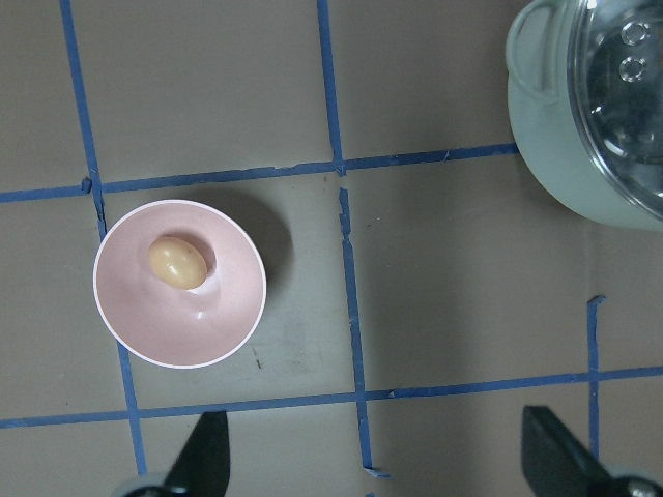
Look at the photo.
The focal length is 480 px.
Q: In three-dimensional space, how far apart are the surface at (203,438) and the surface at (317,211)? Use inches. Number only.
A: 13.6
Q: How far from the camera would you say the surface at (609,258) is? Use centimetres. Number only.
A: 46.7
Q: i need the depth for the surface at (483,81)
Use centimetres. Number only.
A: 44.0
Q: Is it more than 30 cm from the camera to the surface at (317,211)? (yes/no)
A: Yes
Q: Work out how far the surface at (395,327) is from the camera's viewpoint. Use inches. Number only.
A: 18.9
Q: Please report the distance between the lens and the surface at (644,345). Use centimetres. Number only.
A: 48.1
